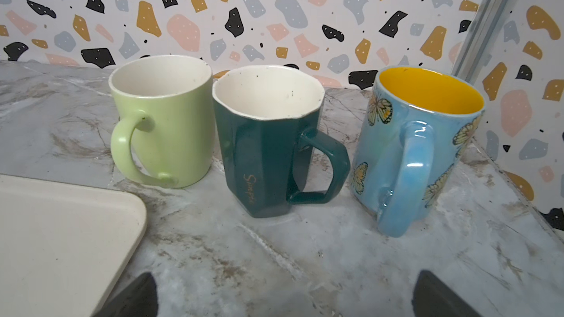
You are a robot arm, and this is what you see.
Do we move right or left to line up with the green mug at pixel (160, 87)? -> Left for the green mug at pixel (160, 87).
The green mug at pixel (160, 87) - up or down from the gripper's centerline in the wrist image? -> Direction: up.
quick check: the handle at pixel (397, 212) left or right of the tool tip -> I'd say right.
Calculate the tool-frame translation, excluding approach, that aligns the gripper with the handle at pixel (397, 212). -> Go 7.6 cm to the right and 3.9 cm down.
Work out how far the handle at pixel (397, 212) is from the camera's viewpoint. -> The depth is 18.3 cm.
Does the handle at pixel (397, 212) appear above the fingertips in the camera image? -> Yes.
